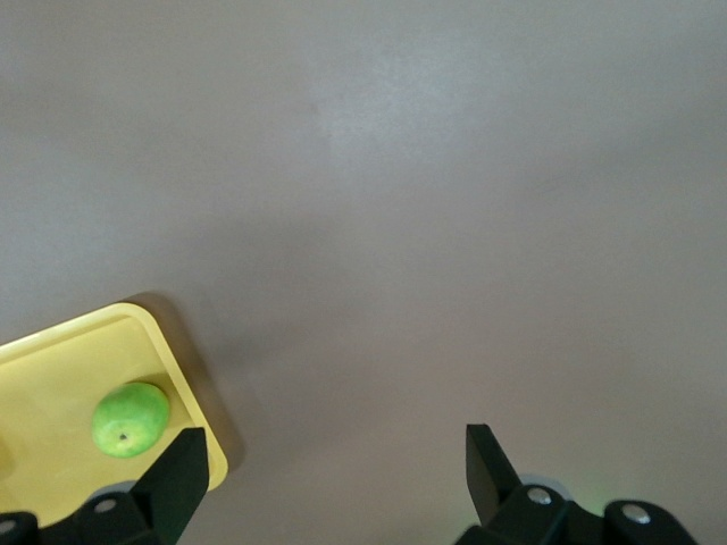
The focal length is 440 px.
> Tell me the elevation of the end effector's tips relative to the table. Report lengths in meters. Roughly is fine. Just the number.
0.38
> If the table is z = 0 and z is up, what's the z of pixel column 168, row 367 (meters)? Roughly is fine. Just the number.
0.03
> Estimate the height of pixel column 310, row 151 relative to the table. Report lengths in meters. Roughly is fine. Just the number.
0.00
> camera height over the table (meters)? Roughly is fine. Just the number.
0.52
